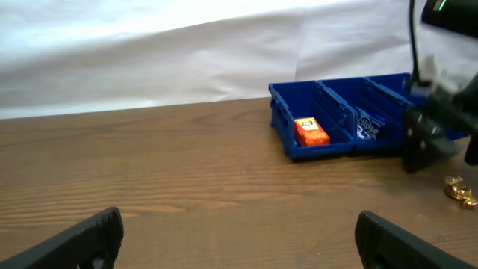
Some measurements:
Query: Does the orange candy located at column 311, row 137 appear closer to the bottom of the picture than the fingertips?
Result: No
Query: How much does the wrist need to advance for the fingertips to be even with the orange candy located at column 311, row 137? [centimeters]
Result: 27.6 centimeters
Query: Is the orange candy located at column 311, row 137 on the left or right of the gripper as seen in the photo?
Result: Right
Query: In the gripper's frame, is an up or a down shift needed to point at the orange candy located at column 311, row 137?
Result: Down
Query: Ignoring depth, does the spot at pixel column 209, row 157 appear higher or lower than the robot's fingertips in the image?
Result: Higher
